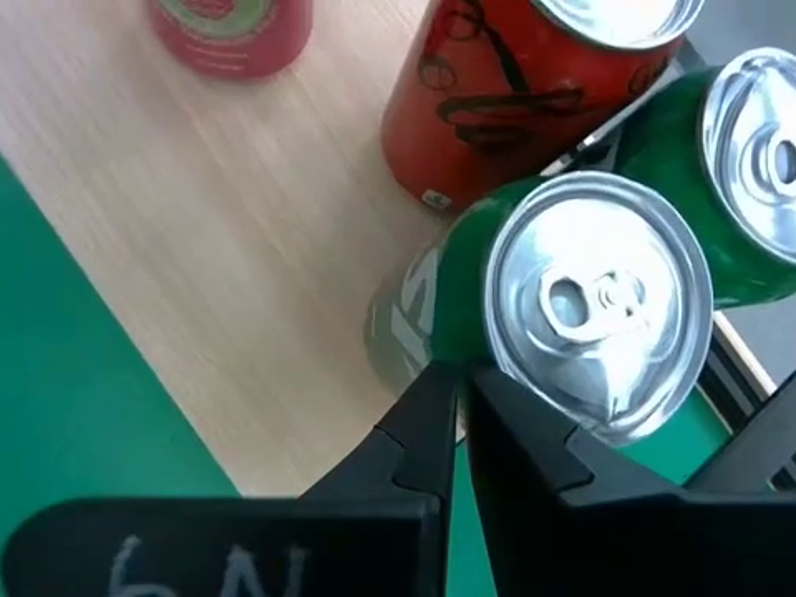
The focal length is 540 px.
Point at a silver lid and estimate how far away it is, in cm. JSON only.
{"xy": [599, 284], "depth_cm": 11.0}
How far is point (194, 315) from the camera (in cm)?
20.7
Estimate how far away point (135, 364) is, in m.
0.237
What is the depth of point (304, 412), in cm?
21.1
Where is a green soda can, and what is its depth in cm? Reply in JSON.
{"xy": [755, 141], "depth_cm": 12.4}
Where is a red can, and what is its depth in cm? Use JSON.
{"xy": [239, 38], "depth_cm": 18.9}
